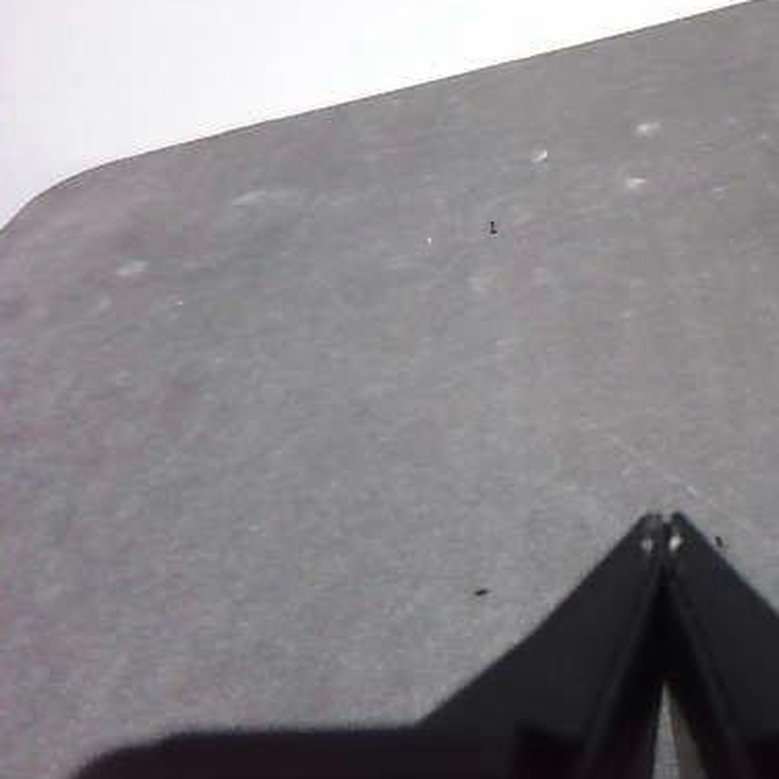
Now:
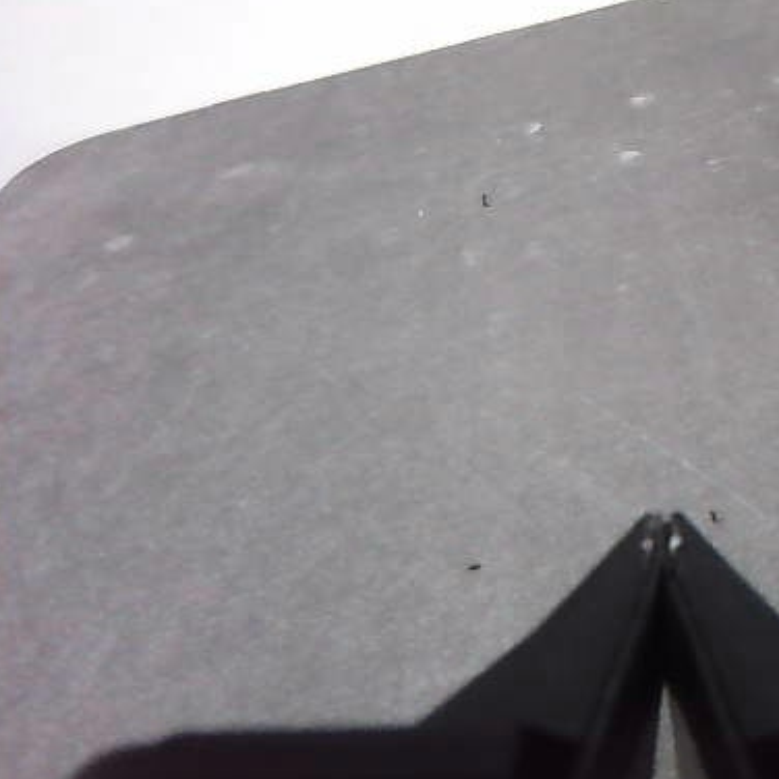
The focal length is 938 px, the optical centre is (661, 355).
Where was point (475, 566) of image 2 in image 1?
[482, 591]
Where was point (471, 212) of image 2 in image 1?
[478, 239]
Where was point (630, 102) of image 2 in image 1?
[636, 130]
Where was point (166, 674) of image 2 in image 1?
[176, 698]
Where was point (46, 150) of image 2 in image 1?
[60, 176]
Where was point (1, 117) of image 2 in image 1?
[15, 144]
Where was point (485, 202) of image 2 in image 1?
[493, 228]
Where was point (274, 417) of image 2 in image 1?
[284, 442]
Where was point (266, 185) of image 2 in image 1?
[276, 212]
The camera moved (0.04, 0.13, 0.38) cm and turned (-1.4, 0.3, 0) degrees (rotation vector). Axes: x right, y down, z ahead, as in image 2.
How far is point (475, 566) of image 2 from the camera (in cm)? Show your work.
Match in image 1: (482, 591)
Lens distortion: small
Corrected for the turn = (482, 591) rotated by (1.4, -0.3, 0) degrees = (478, 567)
Shift in x = 478 - 475 = 3 px, too small to triangulate
Depth ≈ 27.7 cm
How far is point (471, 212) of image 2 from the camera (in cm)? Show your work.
Match in image 1: (478, 239)
Lens distortion: small
Corrected for the turn = (478, 239) rotated by (1.4, -0.3, 0) degrees = (472, 216)
Shift in y = 216 - 212 = 4 px, too small to triangulate
Depth ≈ 46.0 cm
